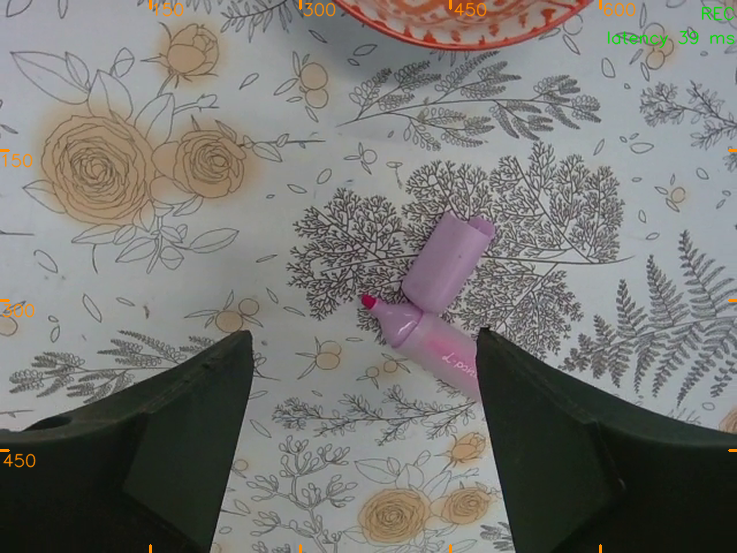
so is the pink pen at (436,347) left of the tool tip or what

No.

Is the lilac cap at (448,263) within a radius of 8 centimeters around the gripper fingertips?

Yes.

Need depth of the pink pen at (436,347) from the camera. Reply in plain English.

About 19.9 centimeters.

